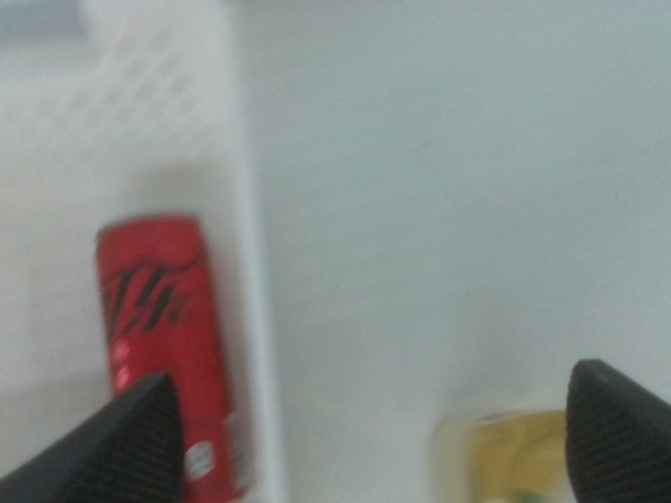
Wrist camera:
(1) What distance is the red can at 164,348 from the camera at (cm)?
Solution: It's about 27.2 cm away.
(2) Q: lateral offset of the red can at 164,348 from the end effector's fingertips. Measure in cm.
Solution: Looks like 8.4 cm left.
